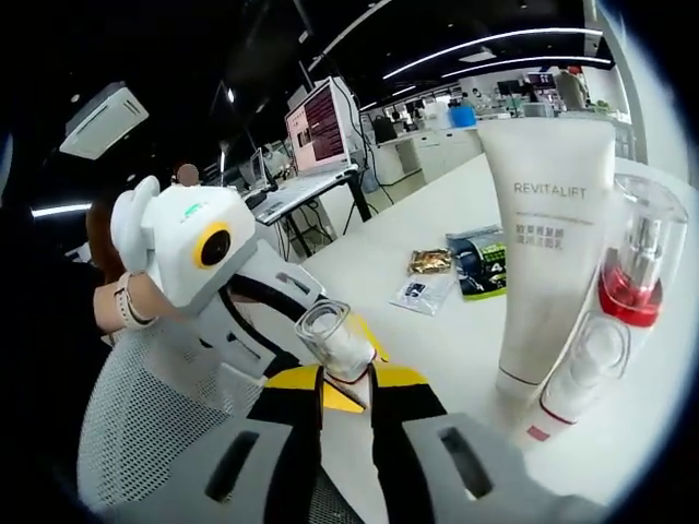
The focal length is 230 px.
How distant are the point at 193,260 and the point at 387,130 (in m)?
3.682

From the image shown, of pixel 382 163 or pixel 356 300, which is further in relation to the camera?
pixel 382 163

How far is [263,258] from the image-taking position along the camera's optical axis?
16.4 centimetres

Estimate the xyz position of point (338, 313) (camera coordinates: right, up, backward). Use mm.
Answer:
(-5, -27, -117)

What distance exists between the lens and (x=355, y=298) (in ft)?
1.051

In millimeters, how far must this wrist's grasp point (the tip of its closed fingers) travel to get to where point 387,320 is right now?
139

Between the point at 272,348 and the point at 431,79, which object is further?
the point at 431,79

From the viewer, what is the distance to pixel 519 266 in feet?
0.271

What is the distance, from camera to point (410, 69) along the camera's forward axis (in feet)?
11.415

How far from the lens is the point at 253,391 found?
0.221m

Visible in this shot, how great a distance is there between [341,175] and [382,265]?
0.258m

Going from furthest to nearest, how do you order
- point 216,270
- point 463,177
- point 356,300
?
1. point 463,177
2. point 356,300
3. point 216,270

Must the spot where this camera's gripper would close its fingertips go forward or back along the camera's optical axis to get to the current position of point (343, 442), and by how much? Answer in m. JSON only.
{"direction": "forward", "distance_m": 0.024}

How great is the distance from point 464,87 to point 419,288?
17.735 ft

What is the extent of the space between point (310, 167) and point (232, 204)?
2.075ft

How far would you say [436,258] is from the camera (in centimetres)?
32.1

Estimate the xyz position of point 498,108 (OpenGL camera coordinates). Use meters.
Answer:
(3.016, 3.062, -3.087)

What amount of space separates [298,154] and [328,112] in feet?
0.836

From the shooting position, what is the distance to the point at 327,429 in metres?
0.167

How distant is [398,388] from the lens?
0.257 feet

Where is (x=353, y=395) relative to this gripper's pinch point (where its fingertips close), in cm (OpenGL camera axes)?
(-0.8, -3.2, -0.4)

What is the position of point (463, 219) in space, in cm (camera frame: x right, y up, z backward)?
(21.6, 7.8, -38.6)

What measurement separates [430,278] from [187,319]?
0.901ft

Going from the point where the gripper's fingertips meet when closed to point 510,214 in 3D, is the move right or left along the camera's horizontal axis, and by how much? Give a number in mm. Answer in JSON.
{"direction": "right", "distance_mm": 57}

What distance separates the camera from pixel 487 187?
46.7 cm

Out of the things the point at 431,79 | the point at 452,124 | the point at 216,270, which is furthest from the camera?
the point at 431,79

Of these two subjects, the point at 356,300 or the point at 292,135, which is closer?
the point at 356,300
